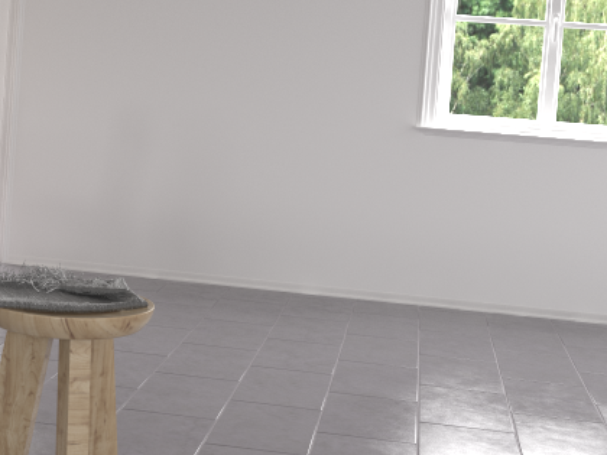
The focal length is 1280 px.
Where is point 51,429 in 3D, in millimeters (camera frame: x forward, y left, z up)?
(3722, 730, -584)

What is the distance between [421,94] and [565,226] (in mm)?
914

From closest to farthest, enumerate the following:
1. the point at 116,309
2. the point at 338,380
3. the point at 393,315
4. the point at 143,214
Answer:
the point at 116,309
the point at 338,380
the point at 393,315
the point at 143,214

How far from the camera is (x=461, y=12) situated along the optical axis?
631 cm

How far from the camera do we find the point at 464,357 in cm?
520

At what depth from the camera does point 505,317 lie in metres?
6.17

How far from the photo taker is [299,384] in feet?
14.8

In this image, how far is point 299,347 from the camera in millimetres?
5116

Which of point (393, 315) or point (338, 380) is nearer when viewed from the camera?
point (338, 380)

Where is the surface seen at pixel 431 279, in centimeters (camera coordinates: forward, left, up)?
(627, -61, -24)

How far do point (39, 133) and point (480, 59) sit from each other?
2.22m

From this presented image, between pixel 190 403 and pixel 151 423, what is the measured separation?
28 cm

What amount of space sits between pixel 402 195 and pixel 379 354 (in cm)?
131

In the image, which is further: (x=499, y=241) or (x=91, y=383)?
(x=499, y=241)

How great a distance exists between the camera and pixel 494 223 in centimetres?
621

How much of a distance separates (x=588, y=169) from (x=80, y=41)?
2.53 m

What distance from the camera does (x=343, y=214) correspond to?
627 centimetres

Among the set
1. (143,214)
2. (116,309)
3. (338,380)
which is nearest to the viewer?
(116,309)

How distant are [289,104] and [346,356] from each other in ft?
5.36

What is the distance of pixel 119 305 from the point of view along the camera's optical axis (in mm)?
3142

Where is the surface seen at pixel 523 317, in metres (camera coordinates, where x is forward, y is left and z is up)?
(6.21, -1.03, -0.41)

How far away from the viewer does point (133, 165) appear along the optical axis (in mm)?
6338
